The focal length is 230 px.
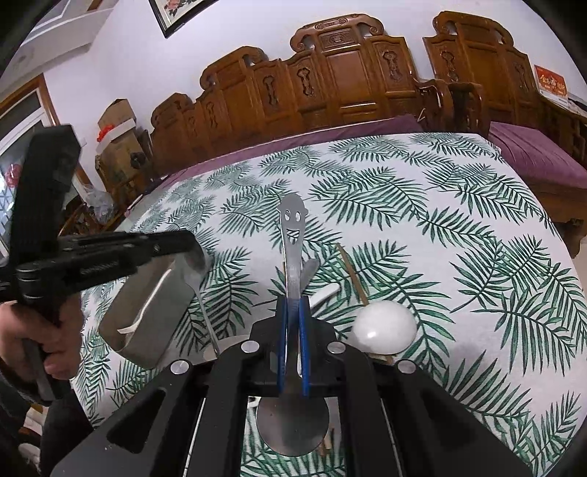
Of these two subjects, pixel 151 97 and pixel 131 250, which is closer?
pixel 131 250

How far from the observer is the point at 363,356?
2.89 inches

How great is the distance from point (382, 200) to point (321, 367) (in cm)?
29.5

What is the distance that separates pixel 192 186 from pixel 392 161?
629mm

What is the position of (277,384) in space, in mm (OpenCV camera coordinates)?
(-5, 47, 67)

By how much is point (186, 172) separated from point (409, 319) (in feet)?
5.660

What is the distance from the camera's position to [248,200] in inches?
18.05

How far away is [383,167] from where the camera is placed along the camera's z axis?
38.5 cm

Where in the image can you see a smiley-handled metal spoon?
[292, 235]

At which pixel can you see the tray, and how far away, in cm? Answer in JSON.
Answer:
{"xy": [146, 312], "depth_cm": 22.5}

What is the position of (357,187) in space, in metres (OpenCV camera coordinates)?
(0.110, -0.102, 0.362)

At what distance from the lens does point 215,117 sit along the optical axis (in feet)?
4.336

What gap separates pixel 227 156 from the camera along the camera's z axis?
52.14 inches

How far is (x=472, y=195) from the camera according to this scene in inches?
9.99

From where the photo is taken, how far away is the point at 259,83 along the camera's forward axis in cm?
109.4

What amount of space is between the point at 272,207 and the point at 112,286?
1.464 feet

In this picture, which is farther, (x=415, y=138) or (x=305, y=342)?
(x=415, y=138)

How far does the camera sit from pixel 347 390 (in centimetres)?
5.8

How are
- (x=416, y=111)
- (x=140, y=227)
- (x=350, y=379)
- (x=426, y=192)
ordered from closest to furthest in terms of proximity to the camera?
(x=350, y=379) < (x=426, y=192) < (x=140, y=227) < (x=416, y=111)
